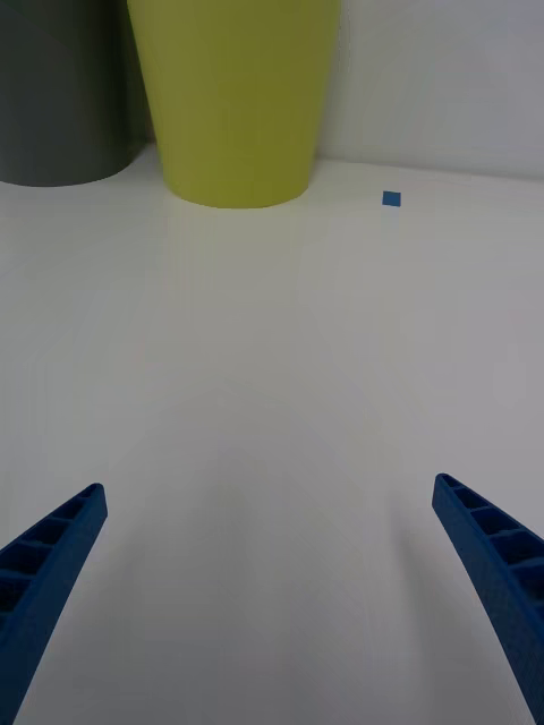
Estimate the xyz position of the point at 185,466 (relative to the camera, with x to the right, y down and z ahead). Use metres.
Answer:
(-0.040, 0.049, 0.218)

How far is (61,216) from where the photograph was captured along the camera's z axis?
0.411 metres

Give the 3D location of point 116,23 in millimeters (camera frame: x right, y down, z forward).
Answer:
(-144, -327, 419)

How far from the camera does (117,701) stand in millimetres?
147

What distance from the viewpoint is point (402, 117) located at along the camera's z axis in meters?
0.515

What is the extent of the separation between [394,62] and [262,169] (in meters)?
0.213

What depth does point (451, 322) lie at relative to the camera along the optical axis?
315mm

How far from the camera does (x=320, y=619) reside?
169 mm

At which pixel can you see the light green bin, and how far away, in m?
(232, 102), 0.369 m

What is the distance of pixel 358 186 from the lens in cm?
49.7

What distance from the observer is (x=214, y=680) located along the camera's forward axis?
0.153 meters

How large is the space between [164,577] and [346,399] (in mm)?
133

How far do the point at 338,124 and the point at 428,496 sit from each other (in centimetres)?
47.6

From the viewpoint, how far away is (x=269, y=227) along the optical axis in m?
0.411

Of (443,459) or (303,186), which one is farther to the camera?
(303,186)

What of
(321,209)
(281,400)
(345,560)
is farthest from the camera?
(321,209)

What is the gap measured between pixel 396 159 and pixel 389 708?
0.558 meters

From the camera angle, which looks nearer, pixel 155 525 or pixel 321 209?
pixel 155 525
